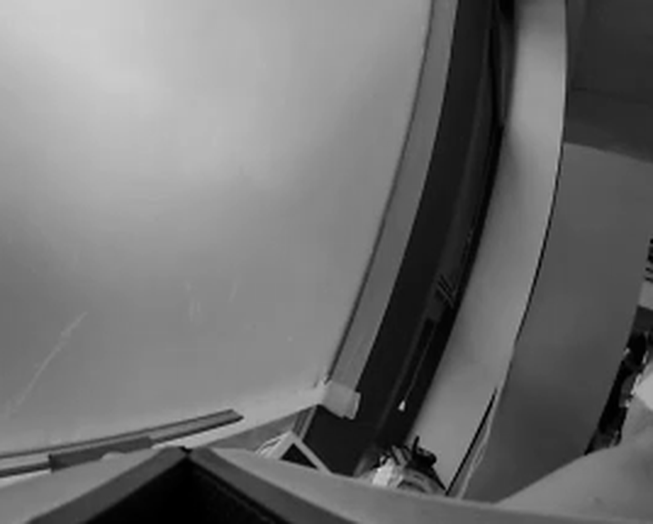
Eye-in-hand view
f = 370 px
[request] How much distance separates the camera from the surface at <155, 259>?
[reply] 25.9 cm.
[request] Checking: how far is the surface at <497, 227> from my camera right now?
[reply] 157.7 cm.
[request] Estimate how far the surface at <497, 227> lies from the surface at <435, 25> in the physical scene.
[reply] 101.4 cm.
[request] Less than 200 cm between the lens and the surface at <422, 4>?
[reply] Yep.
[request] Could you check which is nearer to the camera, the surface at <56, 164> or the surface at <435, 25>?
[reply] The surface at <56, 164>.
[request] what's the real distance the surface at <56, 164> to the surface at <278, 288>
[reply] 30.7 cm.
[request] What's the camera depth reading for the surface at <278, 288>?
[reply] 44.6 cm.
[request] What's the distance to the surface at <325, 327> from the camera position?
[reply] 61.6 cm.
